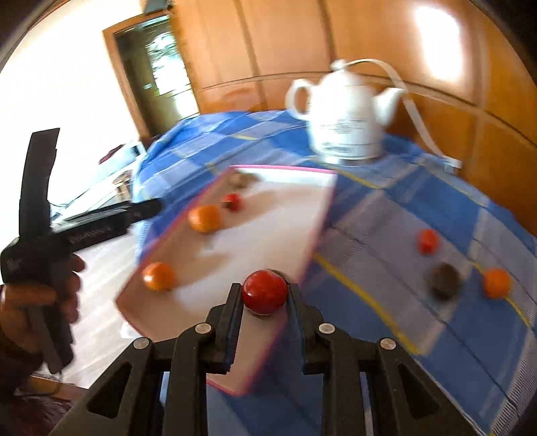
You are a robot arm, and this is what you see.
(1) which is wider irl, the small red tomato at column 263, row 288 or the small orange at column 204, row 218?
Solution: small orange
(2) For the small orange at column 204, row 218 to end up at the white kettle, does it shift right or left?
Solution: right
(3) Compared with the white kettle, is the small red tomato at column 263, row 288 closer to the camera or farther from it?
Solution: closer
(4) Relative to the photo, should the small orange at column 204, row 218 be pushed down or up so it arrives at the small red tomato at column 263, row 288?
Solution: down
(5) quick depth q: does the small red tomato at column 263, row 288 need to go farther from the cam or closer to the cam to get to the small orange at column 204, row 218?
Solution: farther
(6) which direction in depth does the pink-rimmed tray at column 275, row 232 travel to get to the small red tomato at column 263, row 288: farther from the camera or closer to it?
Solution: closer
